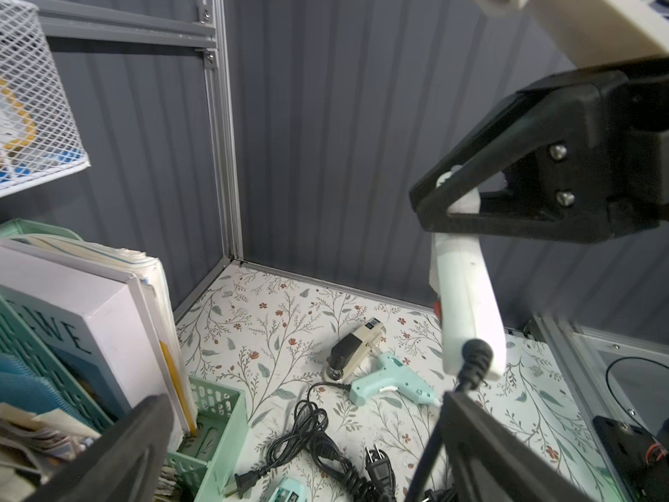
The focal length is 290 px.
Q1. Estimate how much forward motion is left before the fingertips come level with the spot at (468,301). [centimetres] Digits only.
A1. 4.4

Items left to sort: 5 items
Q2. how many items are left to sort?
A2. There are 5 items left to sort.

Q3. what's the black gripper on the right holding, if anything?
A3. It's holding a white handheld device with a black cord coming out of its end.

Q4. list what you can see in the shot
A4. There's a black gripper with a white corded device, a mint green glue gun, black cords and plugs, a green basket, books and papers, and a white mesh basket on a floral surface.

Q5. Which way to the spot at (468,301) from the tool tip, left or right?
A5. right

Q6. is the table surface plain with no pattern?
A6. No, it has a floral pattern.

